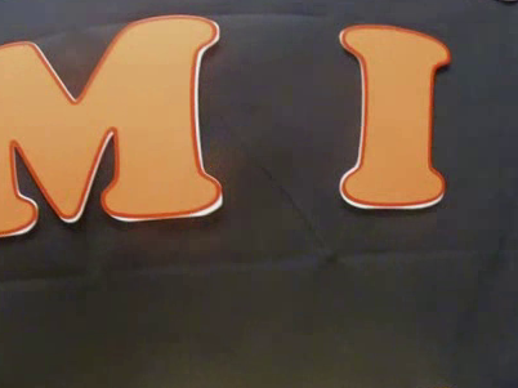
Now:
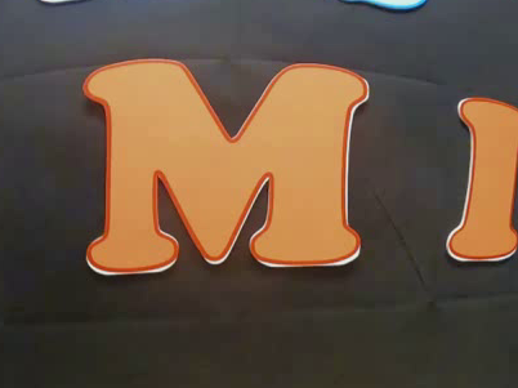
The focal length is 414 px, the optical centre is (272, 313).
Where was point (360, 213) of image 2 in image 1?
[221, 160]
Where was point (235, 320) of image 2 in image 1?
[101, 281]
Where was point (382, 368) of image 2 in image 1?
[276, 334]
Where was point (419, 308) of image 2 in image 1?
[312, 265]
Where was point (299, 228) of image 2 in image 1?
[150, 180]
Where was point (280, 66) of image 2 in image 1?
[123, 26]
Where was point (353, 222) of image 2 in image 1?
[211, 169]
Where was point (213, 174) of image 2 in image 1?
[60, 136]
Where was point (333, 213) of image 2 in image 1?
[185, 161]
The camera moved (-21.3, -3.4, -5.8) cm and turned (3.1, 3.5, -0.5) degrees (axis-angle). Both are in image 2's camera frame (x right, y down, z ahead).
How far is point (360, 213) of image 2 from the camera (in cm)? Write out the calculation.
In image 1: (221, 160)
Lens distortion: too large to triangulate
Depth ~ 54.3 cm
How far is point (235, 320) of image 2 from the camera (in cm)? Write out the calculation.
In image 1: (101, 281)
Lens distortion: too large to triangulate
Depth ~ 57.4 cm
